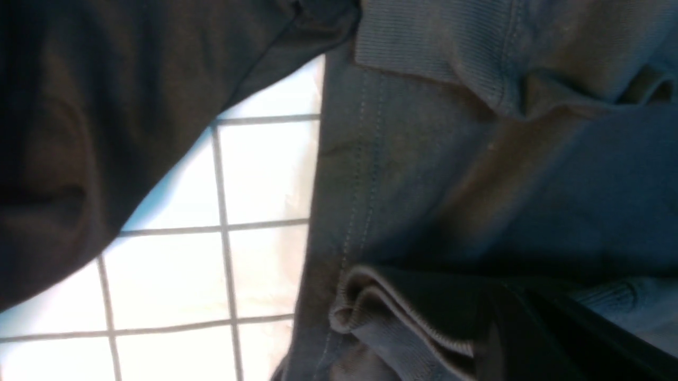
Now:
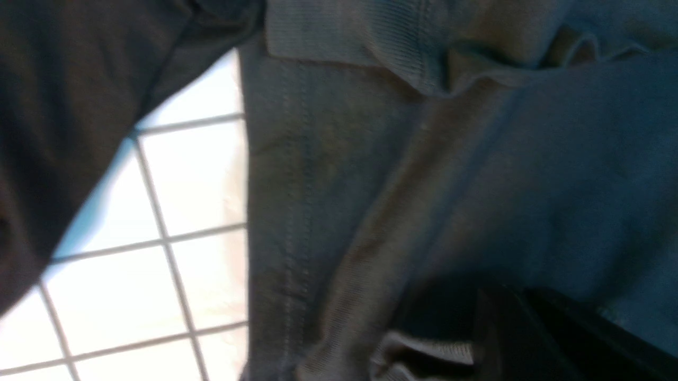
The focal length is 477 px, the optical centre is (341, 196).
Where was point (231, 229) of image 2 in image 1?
[288, 224]
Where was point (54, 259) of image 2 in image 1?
[121, 232]
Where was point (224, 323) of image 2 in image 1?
[267, 314]
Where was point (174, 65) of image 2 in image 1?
[264, 64]
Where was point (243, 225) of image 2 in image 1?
[304, 221]
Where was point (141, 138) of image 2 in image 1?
[219, 128]
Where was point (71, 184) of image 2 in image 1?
[149, 162]
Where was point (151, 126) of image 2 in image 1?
[231, 118]
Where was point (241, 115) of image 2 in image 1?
[317, 116]
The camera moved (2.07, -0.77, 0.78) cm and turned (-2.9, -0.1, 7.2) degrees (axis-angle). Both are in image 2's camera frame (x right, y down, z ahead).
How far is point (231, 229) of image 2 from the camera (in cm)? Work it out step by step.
Match in image 1: (288, 224)
Lens distortion: small
With the camera's turn undone = (288, 224) rotated by (2.9, 0.1, -7.2) degrees = (291, 206)
Parallax in x = 291 - 231 = 60 px
Pixels from centre = 291 - 341 = -50 px
Depth = (focal length * move right - pixels from centre * move ahead) / parallax = (477 * 2.07 - (-50) * 0.78) / 60 = (987.39 - (-39)) / 60 = 1026.39 / 60 = 17.1 cm
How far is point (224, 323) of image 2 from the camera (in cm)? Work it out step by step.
Match in image 1: (267, 314)
Lens distortion: small
With the camera's turn undone = (267, 314) rotated by (2.9, 0.1, -7.2) degrees = (282, 297)
Parallax in x = 282 - 224 = 58 px
Pixels from centre = 282 - 341 = -59 px
Depth = (focal length * move right - pixels from centre * move ahead) / parallax = (477 * 2.07 - (-59) * 0.78) / 58 = (987.39 - (-46.02)) / 58 = 1033.41 / 58 = 17.8 cm
